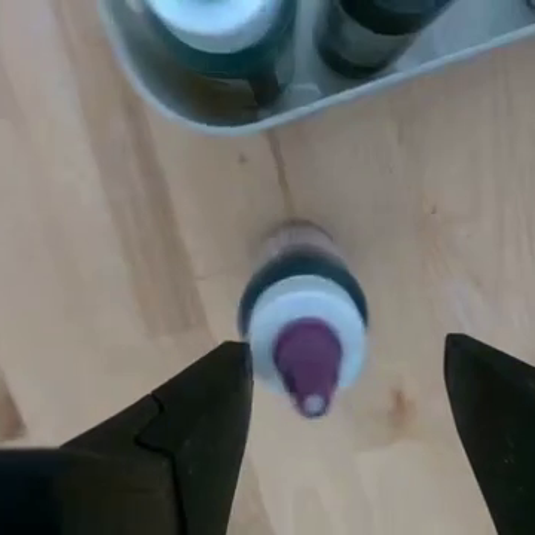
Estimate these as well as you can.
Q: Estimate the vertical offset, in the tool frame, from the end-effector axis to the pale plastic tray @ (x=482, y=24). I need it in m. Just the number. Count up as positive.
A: 0.079
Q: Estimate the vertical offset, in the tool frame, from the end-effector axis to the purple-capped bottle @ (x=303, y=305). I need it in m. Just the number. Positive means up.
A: 0.010
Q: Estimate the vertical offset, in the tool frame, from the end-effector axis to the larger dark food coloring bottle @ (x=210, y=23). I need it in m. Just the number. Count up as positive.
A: 0.068
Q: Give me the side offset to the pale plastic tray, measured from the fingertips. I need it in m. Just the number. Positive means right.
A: 0.057
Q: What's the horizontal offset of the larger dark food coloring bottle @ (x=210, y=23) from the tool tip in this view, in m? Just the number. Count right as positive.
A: -0.029
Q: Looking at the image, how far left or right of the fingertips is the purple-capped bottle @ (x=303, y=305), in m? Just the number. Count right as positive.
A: -0.011
